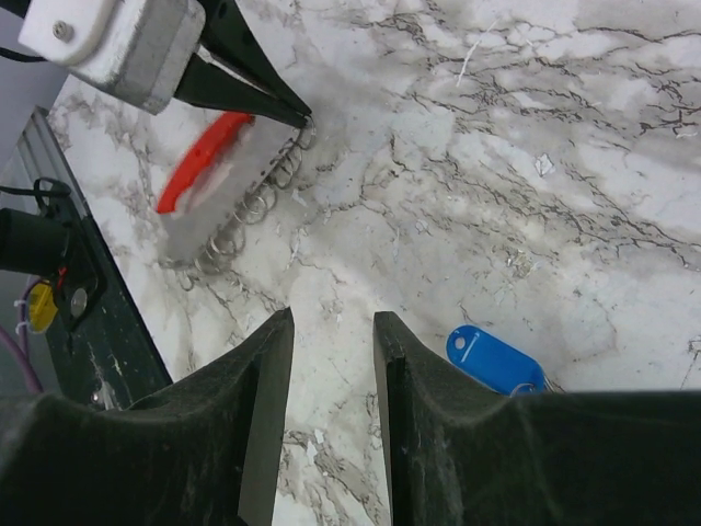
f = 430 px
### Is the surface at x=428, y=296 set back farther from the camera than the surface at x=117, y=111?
no

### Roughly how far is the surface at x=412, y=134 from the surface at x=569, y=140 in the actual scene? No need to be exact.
approx. 0.09 m

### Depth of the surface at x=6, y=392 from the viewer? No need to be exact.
approx. 0.49 m

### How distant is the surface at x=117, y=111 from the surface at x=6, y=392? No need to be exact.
approx. 0.35 m

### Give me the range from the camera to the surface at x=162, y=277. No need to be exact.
approx. 0.37 m

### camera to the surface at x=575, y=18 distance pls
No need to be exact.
approx. 0.21 m

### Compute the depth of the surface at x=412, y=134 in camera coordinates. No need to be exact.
approx. 0.25 m

